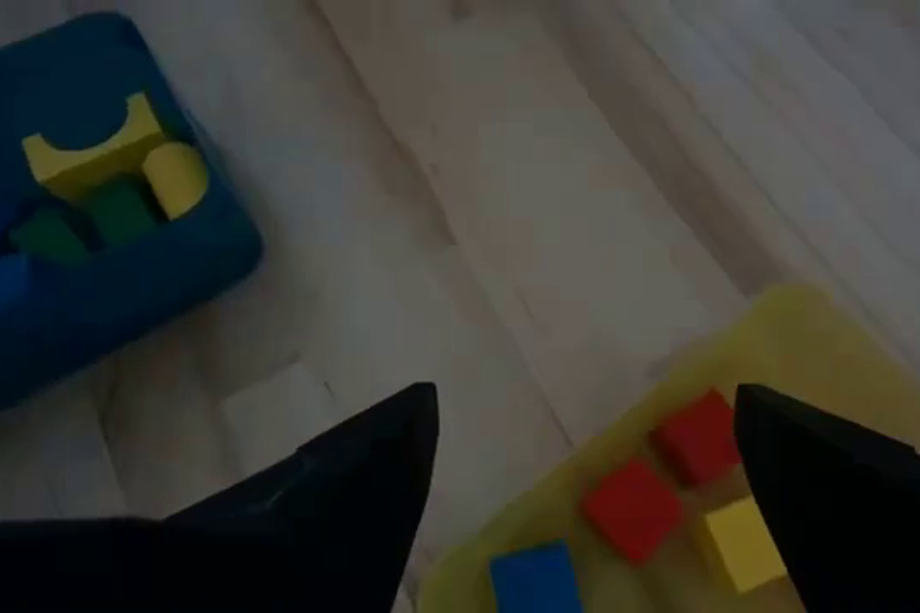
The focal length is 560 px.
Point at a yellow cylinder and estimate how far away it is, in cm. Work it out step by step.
Pixel: (176, 169)
Edge pixels: (152, 189), (204, 163)
Size in the image = sqrt((204 - 152)^2 + (189 - 163)^2) = 58 px
Actual size ≈ 2.7 cm
Distance from the camera = focal length * actual size / size in the image = 560 * 2.7 / 58 = 26.1 cm
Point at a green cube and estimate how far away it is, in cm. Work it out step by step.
Pixel: (118, 211)
Edge pixels: (94, 225), (143, 201)
Size in the image = sqrt((143 - 94)^2 + (225 - 201)^2) = 55 px
Actual size ≈ 2.7 cm
Distance from the camera = focal length * actual size / size in the image = 560 * 2.7 / 55 = 27.5 cm
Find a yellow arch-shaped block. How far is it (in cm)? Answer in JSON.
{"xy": [69, 171], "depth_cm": 26.4}
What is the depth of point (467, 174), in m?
0.30
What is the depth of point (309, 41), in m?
0.34
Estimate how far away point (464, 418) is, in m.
0.26
